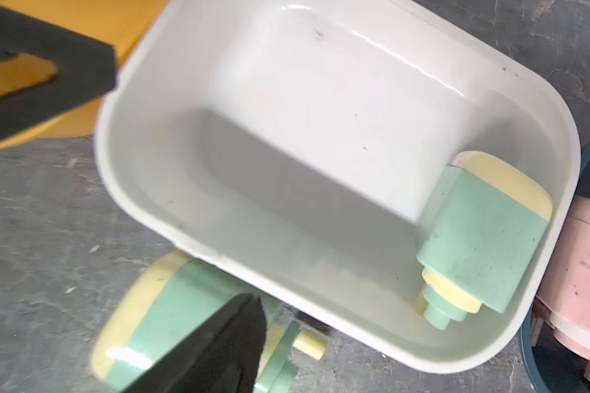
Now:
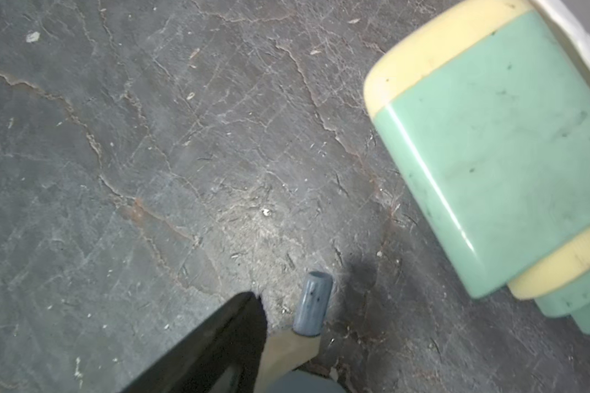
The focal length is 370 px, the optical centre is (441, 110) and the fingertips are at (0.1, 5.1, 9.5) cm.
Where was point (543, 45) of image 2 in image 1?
[189, 290]
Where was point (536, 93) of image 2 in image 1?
[194, 319]
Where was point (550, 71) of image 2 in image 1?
[198, 302]
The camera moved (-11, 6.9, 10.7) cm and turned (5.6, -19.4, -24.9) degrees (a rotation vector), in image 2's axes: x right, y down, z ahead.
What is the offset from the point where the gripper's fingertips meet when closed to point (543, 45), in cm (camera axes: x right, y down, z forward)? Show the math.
Match in image 1: (189, 290)
Lens distortion: small
Without the rotation = (189, 290) rotated by (-5.6, 19.4, 24.9) degrees = (286, 216)
Disparity in x = 286 − 543 = -257 px
Pixels from centre = 286 − 441 = -155 px
Depth = (focal length × move right − pixels from centre × move ahead) ÷ disparity = (370 × (-11) − (-155) × 10.7) ÷ (-257) = (-4070 − (-1658.5)) ÷ (-257) = -2411.5 ÷ (-257) = 9.4 cm
Right of the camera = (x − centre x) × depth ÷ focal length = (543 − 441) × 9.4 ÷ 370 = 2.6 cm
Down from the camera = (y − centre y) × depth ÷ focal length = (45 − 110) × 9.4 ÷ 370 = -1.7 cm
Offset = (right, down, depth) − fingertips = (2.6, -1.7, 9.4) − (0.1, 5.1, 9.5) = (2.5, -6.8, -0.1) cm
Between the fingers? no
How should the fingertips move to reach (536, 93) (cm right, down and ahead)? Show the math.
Match in image 1: (194, 319)
Lens distortion: small
Without the rotation = (194, 319) rotated by (-5.6, 19.4, 24.9) degrees = (278, 241)
Disparity in x = 278 − 536 = -258 px
Pixels from centre = 278 − 441 = -163 px
Depth = (focal length × move right − pixels from centre × move ahead) ÷ disparity = (370 × (-11) − (-163) × 10.7) ÷ (-258) = (-4070 − (-1744.1)) ÷ (-258) = -2325.9 ÷ (-258) = 9.0 cm
Right of the camera = (x − centre x) × depth ÷ focal length = (536 − 441) × 9.0 ÷ 370 = 2.3 cm
Down from the camera = (y − centre y) × depth ÷ focal length = (93 − 110) × 9.0 ÷ 370 = -0.4 cm
Offset = (right, down, depth) − fingertips = (2.3, -0.4, 9.0) − (0.1, 5.1, 9.5) = (2.2, -5.5, -0.5) cm
Between the fingers? no
